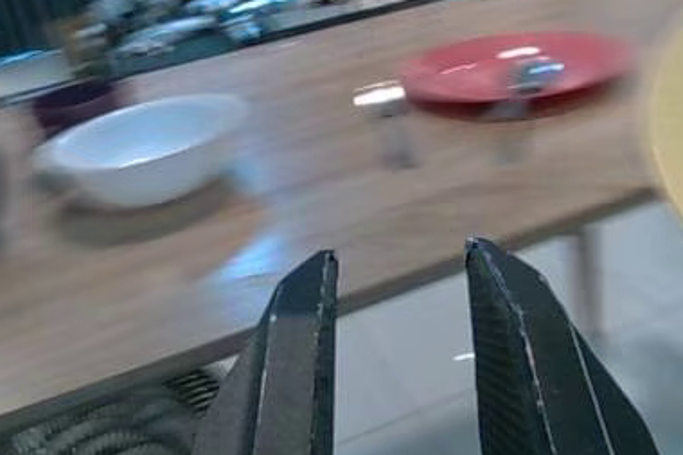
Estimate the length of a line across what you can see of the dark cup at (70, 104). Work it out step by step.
Actual size ≈ 7.0 cm
Edge pixels: (36, 120), (115, 86)
Size in pixels = sqrt((115 - 36)^2 + (120 - 86)^2) = 86 px
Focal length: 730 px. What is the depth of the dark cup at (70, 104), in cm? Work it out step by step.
Depth = focal length * actual size / size in pixels = 730 * 7.0 / 86 = 59.4 cm
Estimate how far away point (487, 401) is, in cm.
8.4
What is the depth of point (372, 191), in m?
0.479
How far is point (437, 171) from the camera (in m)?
0.489
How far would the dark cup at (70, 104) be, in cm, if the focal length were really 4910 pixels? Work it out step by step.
Depth = focal length * actual size / size in pixels = 4910 * 7.0 / 86 = 399.7 cm
